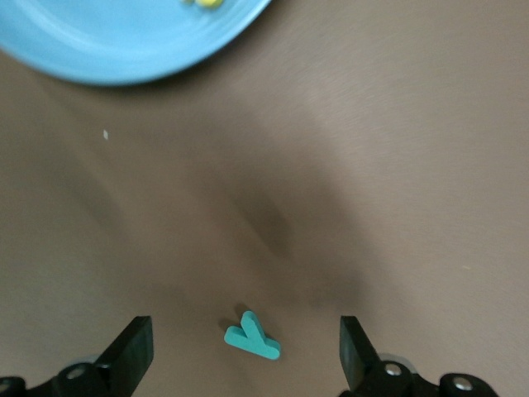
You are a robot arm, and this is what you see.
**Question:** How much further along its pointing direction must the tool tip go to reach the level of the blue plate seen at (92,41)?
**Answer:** About 0.7 centimetres.

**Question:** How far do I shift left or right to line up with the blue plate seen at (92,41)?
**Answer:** 7.7 centimetres to the left.

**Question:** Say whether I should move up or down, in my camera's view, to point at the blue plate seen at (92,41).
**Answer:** Up.

